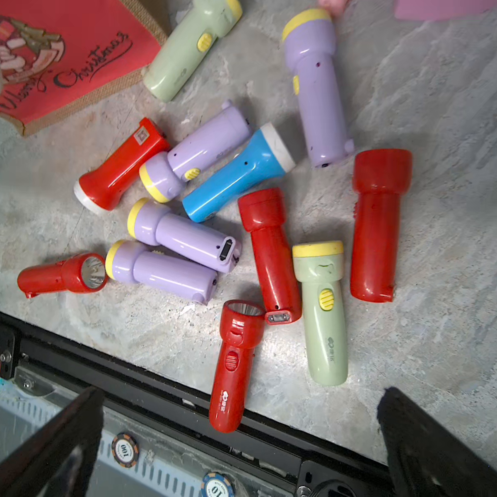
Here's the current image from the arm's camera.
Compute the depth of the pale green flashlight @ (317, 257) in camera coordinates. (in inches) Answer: The pale green flashlight @ (317, 257) sits about 9.6 in away.
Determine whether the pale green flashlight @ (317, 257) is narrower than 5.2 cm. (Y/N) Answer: Y
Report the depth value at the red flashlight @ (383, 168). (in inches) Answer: The depth is 9.0 in.
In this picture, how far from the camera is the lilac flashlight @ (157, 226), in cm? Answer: Roughly 29.7 cm from the viewpoint.
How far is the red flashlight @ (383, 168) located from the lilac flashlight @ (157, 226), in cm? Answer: That's roughly 21.8 cm.
